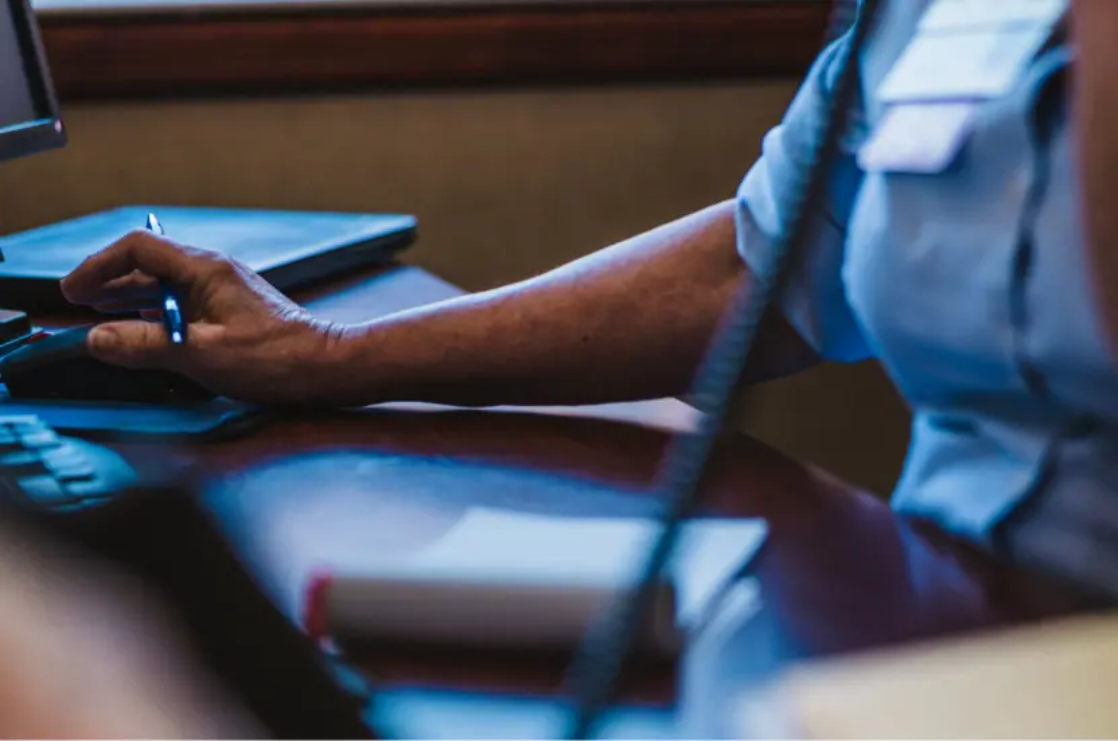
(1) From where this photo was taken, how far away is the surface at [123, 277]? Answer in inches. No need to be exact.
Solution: Around 48in
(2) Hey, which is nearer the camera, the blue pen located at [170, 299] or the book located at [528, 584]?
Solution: The book
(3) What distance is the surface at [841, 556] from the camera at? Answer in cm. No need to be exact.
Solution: Around 89cm
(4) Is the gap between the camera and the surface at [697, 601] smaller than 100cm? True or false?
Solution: True
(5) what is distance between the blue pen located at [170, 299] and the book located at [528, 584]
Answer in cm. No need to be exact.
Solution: Around 44cm
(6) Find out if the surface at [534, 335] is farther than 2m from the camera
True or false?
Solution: False
